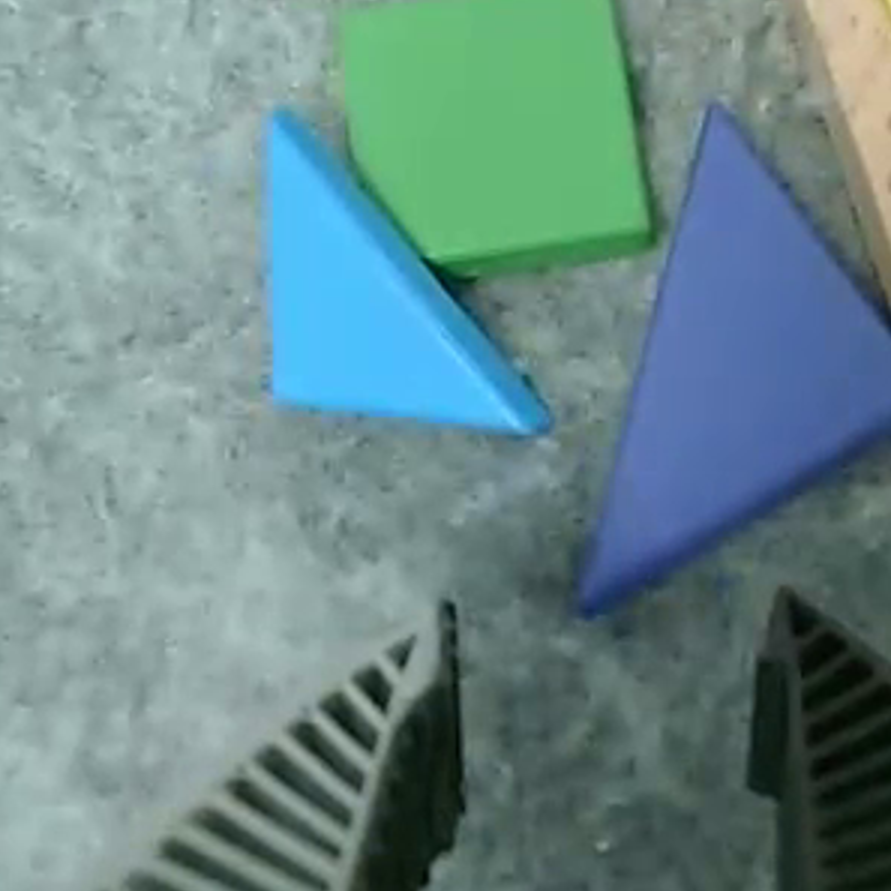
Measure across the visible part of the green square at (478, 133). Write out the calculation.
Real size ≈ 3.5 cm
Edges: (353, 153), (631, 109)
Size in pixels = √((631 - 353)² + (153 - 109)²) = 281 px
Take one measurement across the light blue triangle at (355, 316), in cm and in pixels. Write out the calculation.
Real size ≈ 2.4 cm
Edges: (270, 388), (422, 261)
Size in pixels = √((422 - 270)² + (388 - 261)²) = 198 px
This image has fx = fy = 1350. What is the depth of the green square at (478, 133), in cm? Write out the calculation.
Depth = focal length · real size / size in pixels = 1350 · 3.5 / 281 = 16.8 cm
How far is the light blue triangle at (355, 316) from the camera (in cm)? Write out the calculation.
Depth = focal length · real size / size in pixels = 1350 · 2.4 / 198 = 16.4 cm
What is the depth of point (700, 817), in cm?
15.1
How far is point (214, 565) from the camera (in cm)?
16.5
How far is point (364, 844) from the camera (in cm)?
10.0
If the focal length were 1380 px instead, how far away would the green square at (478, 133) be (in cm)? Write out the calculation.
Depth = focal length · real size / size in pixels = 1380 · 3.5 / 281 = 17.2 cm
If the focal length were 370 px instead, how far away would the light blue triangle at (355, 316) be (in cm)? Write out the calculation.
Depth = focal length · real size / size in pixels = 370 · 2.4 / 198 = 4.5 cm
